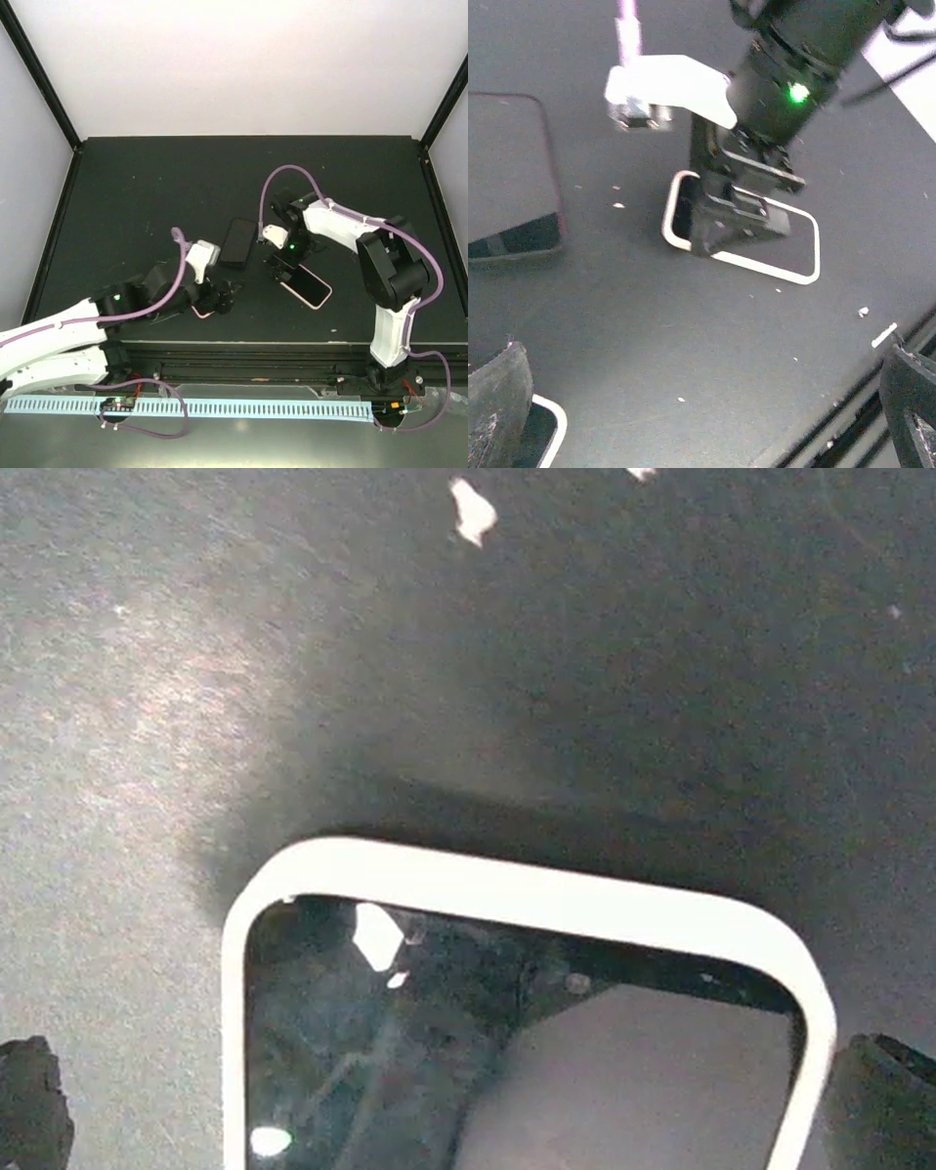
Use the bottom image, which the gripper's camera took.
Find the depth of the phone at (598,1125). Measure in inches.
4.4 in
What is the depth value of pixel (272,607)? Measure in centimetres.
9.5 cm
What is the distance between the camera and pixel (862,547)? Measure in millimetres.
85 mm
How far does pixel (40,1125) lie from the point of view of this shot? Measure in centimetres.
8.7 cm
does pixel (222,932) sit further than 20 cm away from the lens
no
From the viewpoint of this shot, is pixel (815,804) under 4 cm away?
no
